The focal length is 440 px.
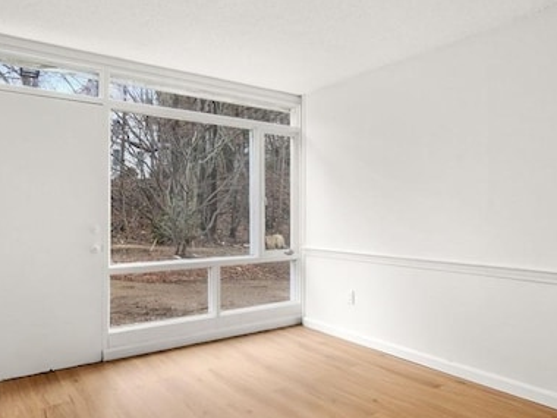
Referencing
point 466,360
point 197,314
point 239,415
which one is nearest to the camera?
point 239,415

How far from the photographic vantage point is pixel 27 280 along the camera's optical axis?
10.6 feet

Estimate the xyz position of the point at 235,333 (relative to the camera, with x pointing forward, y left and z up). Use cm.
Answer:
(426, 42, -121)

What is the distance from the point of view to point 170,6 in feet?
9.01

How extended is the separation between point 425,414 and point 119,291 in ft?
8.39

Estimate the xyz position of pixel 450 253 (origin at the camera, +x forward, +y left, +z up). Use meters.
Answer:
(3.35, -1.31, -0.33)

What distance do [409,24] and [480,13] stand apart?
17.1 inches

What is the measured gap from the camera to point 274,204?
184 inches

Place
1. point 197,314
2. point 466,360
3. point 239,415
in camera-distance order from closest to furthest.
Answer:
point 239,415 < point 466,360 < point 197,314

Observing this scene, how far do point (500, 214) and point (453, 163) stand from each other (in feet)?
1.72

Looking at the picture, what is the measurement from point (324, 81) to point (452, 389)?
288 cm

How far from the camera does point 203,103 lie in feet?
13.7

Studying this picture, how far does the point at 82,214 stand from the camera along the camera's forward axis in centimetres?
347

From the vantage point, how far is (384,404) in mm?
2794

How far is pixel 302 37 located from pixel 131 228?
2085 mm

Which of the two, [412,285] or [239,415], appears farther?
[412,285]

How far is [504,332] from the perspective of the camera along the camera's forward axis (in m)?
3.01

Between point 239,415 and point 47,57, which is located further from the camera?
point 47,57

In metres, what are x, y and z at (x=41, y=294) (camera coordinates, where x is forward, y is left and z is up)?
(3.29, 1.77, -0.64)

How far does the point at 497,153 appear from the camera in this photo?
3077 millimetres

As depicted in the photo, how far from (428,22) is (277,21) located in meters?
1.02

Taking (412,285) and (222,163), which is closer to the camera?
(412,285)

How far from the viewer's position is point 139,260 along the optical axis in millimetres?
3817
